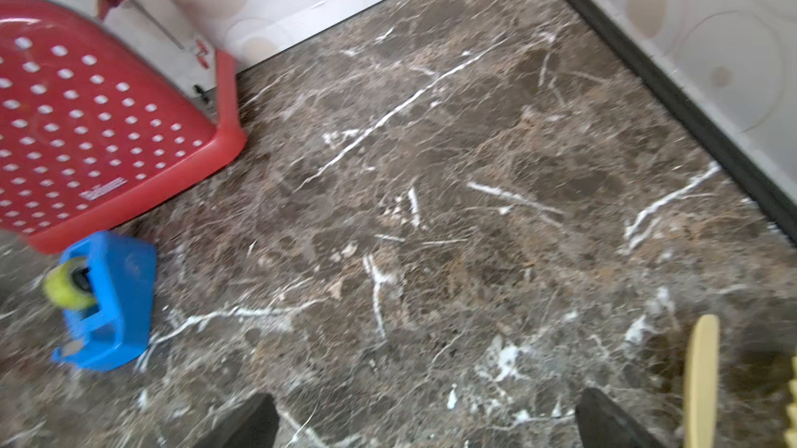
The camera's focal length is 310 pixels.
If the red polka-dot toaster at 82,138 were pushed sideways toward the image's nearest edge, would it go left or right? Left
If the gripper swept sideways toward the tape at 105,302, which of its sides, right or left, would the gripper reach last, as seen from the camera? Left
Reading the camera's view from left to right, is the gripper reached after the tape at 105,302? Yes
